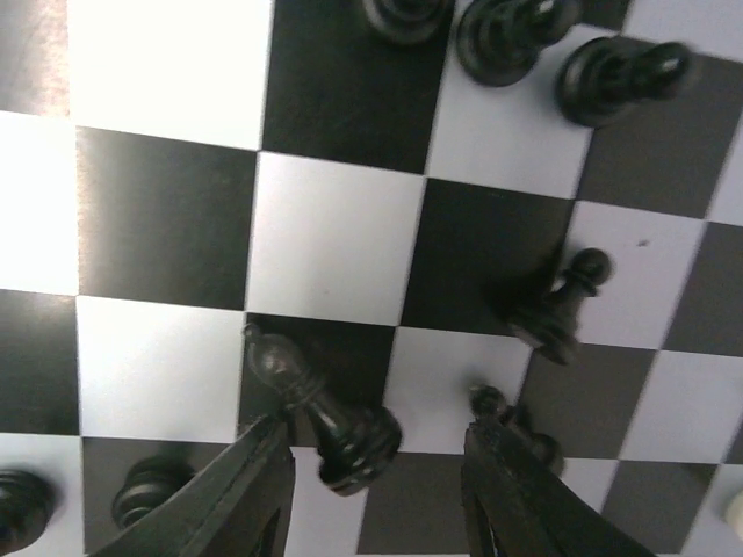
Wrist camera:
> Is the black pawn at 552,306 leftward or rightward of the gripper?
With respect to the fingers, the black pawn at 552,306 is located on the right.
> How far away along the pointing direction is the black pawn at 552,306 from the gripper fingertips, in millimetres?
In the gripper's forward direction, the gap from the tips to the black pawn at 552,306 measures 8mm.
> How far is the black bishop at 326,411 displaced vertically from the end effector's aim, in the end effector frame, in millimetres?
The TCP, moving up or down in the tool frame to center on the black bishop at 326,411, needs to go 10mm up.
> Determine the left-right offset of the black bishop at 326,411 from the fingertips. Measure in millimetres.
The sideways correction needed to align the end effector with the black bishop at 326,411 is 10mm left.
> Does the hand have to go higher or lower in its camera image to point at the black pawn at 552,306?
Pointing the TCP at the black pawn at 552,306 means moving it in the image up.
